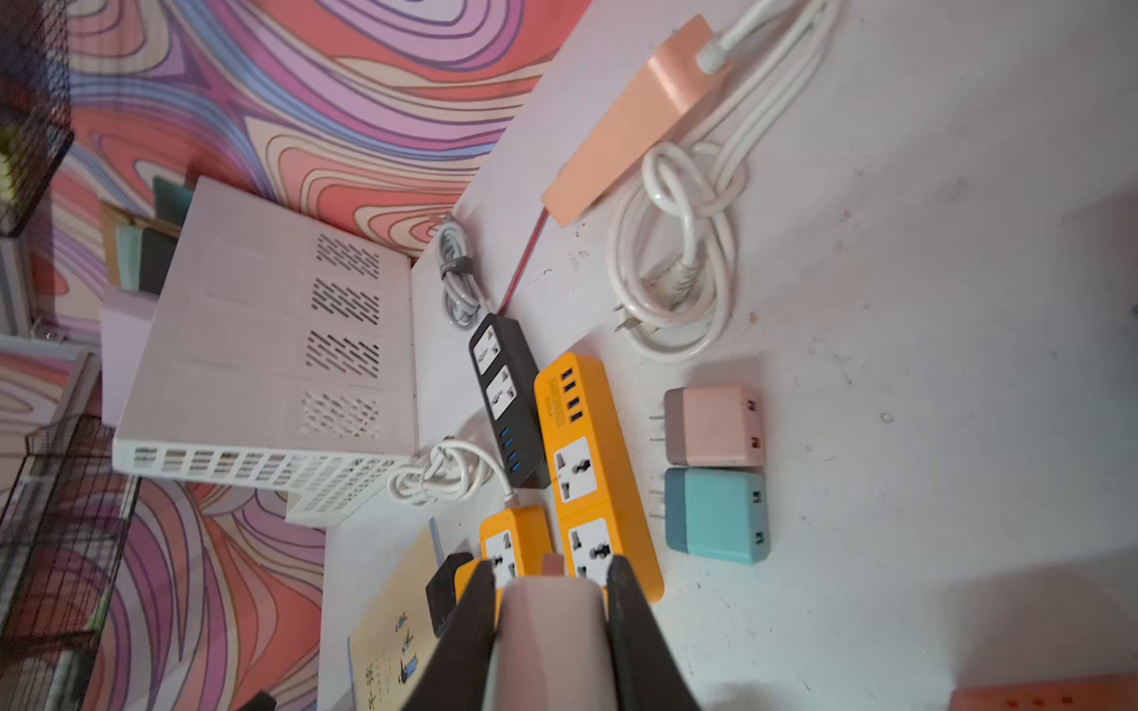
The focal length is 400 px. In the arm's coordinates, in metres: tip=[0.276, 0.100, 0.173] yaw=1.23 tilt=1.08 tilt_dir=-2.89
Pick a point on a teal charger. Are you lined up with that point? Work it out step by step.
Teal charger: pixel (714, 515)
Spot straight below the gripper: (790, 549)
Error right in the image ~ -0.027 m
Error up in the image ~ 0.015 m
Image right, in the arm's axes = (cos(yaw), sin(yaw)) = (cos(1.23), sin(1.23)) = (0.334, 0.942)
Image up, in the arm's axes = (-sin(yaw), cos(yaw)) = (-0.942, 0.334)
Move = error right * image right + error up * image up = -0.027 * (0.334, 0.942) + 0.015 * (-0.942, 0.334) = (-0.023, -0.020) m
Goal = tip + move = (0.276, 0.100) + (-0.023, -0.020) = (0.253, 0.080) m
Distance to move = sqrt((-0.023)**2 + (-0.020)**2) = 0.030 m
Lined up (within 0.02 m)? 0.030 >= 0.02, so no
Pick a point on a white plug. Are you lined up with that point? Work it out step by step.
White plug: pixel (547, 634)
Spot straight below the gripper: (790, 549)
Error right in the image ~ 0.017 m (measured in the arm's xy plane; from this camera angle, the point appears left of the landing spot)
Error up in the image ~ -0.005 m
Image right, in the arm's axes = (cos(yaw), sin(yaw)) = (cos(1.23), sin(1.23)) = (0.334, 0.942)
Image up, in the arm's axes = (-sin(yaw), cos(yaw)) = (-0.942, 0.334)
Move = error right * image right + error up * image up = 0.017 * (0.334, 0.942) + (-0.005) * (-0.942, 0.334) = (0.010, 0.014) m
Goal = tip + move = (0.276, 0.100) + (0.010, 0.014) = (0.286, 0.114) m
Distance to move = sqrt(0.010**2 + 0.014**2) = 0.017 m
Lined up (within 0.02 m)? 0.017 < 0.02, so yes
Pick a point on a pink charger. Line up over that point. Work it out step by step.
Pink charger: pixel (710, 425)
Spot straight below the gripper: (790, 549)
Error right in the image ~ -0.021 m
Error up in the image ~ 0.058 m
Image right, in the arm's axes = (cos(yaw), sin(yaw)) = (cos(1.23), sin(1.23)) = (0.334, 0.942)
Image up, in the arm's axes = (-sin(yaw), cos(yaw)) = (-0.942, 0.334)
Move = error right * image right + error up * image up = -0.021 * (0.334, 0.942) + 0.058 * (-0.942, 0.334) = (-0.062, 0.000) m
Goal = tip + move = (0.276, 0.100) + (-0.062, 0.000) = (0.214, 0.100) m
Distance to move = sqrt((-0.062)**2 + 0.000**2) = 0.062 m
Already lined up (within 0.02 m)? 0.062 >= 0.02, so no
